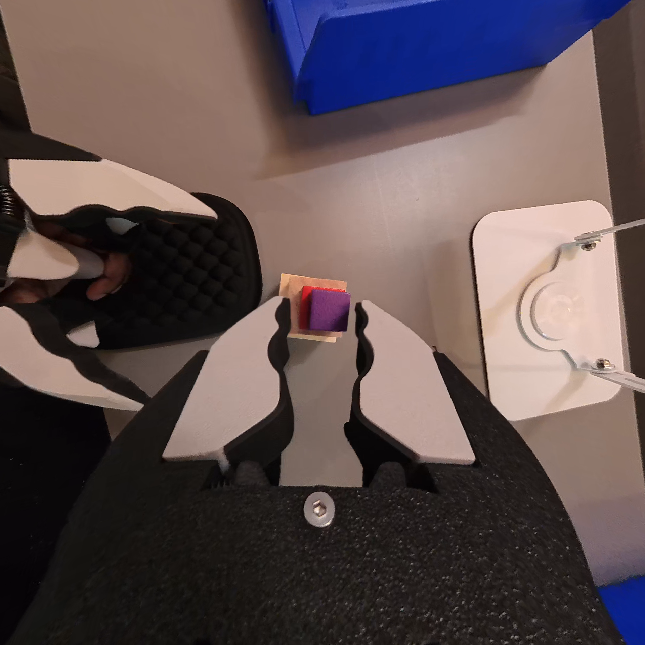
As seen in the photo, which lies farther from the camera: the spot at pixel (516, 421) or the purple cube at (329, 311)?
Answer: the spot at pixel (516, 421)
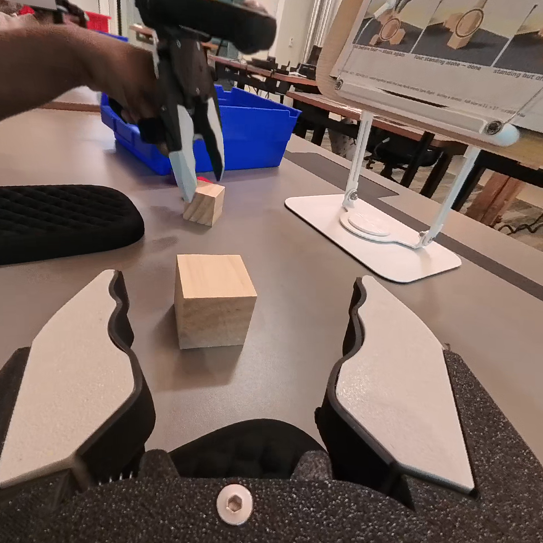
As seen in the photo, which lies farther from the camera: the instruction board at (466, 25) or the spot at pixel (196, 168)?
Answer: the spot at pixel (196, 168)
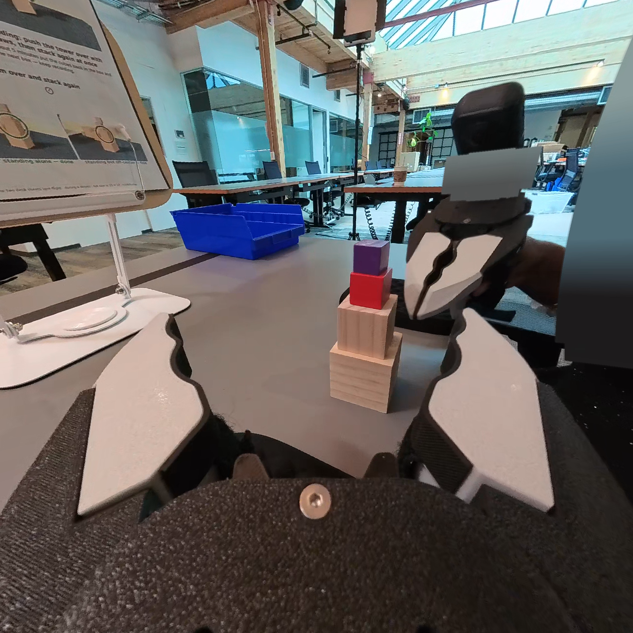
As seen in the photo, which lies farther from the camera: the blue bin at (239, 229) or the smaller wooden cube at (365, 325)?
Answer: the blue bin
